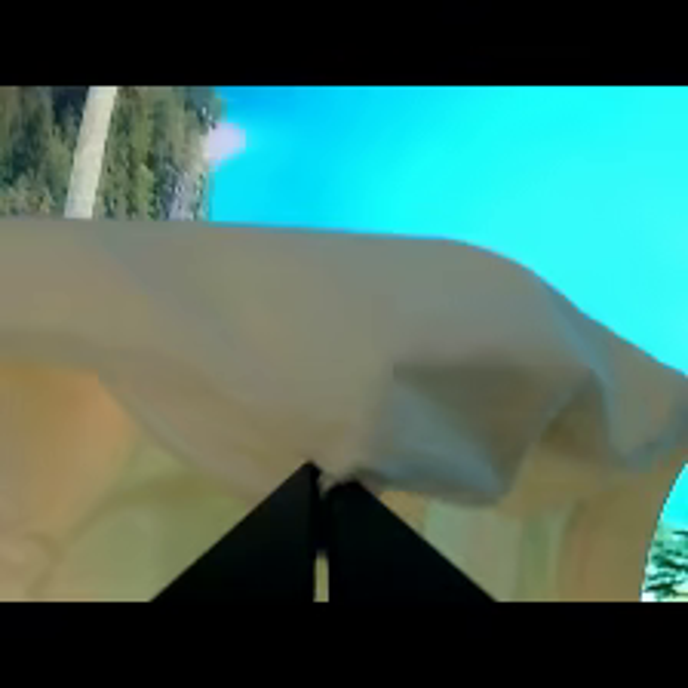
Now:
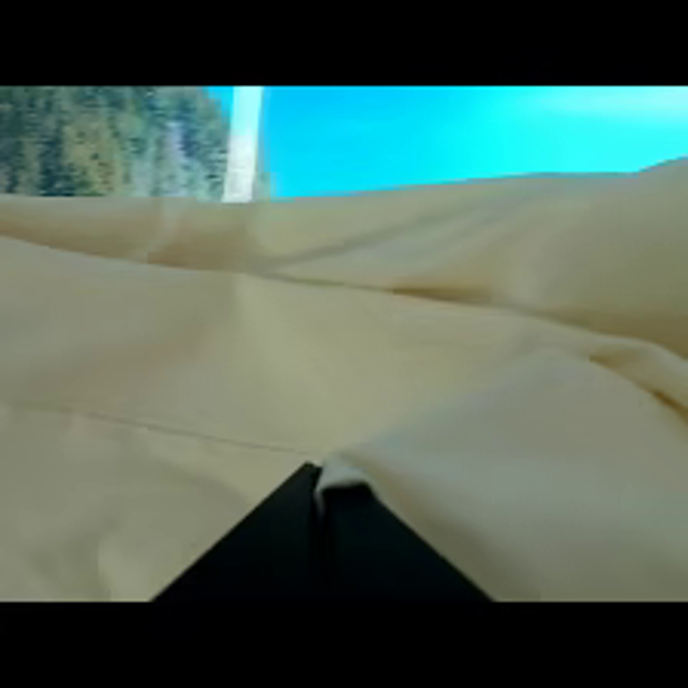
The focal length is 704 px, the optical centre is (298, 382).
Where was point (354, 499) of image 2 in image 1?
on the gripper
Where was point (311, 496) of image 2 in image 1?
on the gripper
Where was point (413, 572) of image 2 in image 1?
on the gripper
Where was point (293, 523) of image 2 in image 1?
on the gripper
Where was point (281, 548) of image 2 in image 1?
on the gripper
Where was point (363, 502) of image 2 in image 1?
on the gripper
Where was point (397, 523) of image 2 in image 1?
on the gripper
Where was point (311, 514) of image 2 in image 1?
on the gripper
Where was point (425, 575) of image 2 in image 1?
on the gripper
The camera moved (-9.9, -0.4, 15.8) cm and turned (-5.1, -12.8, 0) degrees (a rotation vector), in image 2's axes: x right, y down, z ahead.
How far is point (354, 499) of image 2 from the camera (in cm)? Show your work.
Match in image 1: it moves with the camera, so can't triangulate
Depth ≈ 14.2 cm
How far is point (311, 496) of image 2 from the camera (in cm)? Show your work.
Match in image 1: it moves with the camera, so can't triangulate
Depth ≈ 14.5 cm
